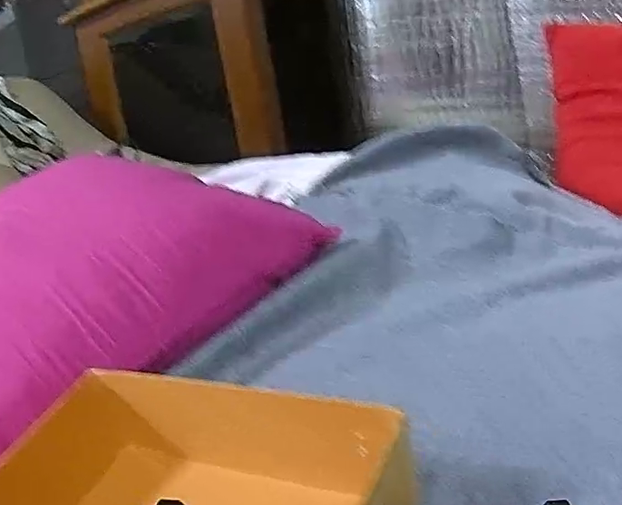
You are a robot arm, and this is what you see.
> distance from the orange box at (270, 440) to the spot at (145, 169)? A rough figure will do. Don't guess: give absent if it isn't shown.
33 centimetres.
> Which of the two, the spot at (156, 111) or the spot at (241, 364), is further from the camera?
The spot at (156, 111).
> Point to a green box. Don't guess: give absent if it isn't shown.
absent
> Where in the image do you see a magenta pillow, and how far from the camera (in cm)? Don't guess: give absent if it isn't shown.
(71, 286), 37 centimetres
> need distance the spot at (267, 239) to the spot at (226, 84)
A rough figure will do.
55 centimetres.
